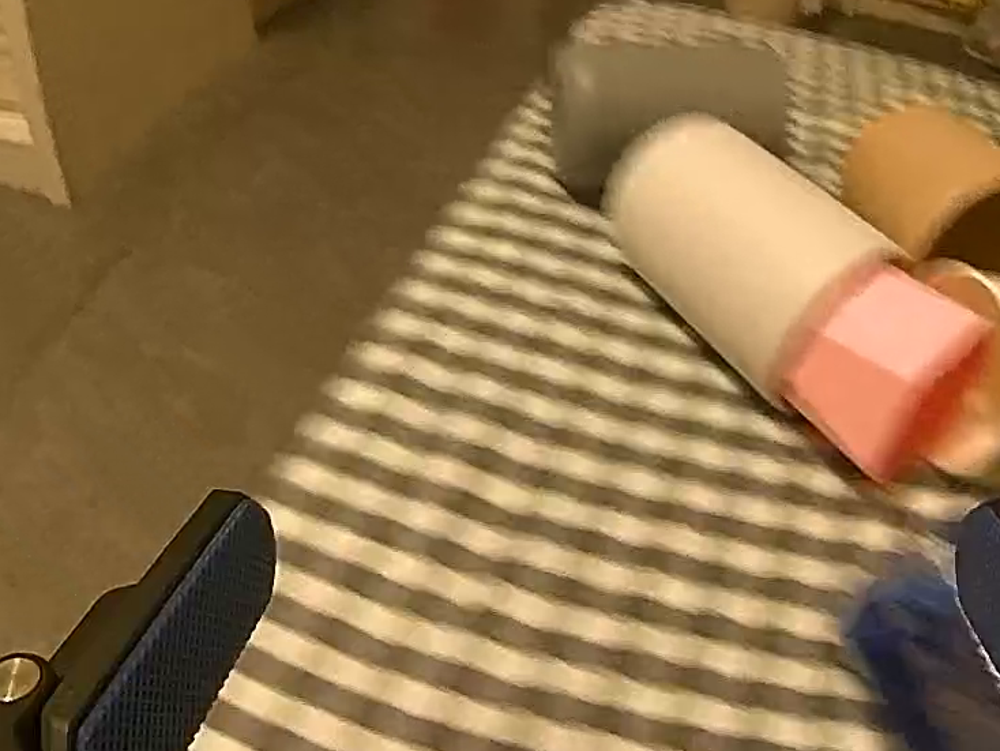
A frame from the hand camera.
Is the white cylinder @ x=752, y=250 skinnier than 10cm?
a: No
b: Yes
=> b
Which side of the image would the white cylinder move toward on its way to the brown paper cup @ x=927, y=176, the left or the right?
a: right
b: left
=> a
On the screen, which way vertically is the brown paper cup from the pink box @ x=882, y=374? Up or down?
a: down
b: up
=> b
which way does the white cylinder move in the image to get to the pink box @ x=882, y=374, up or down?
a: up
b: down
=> b
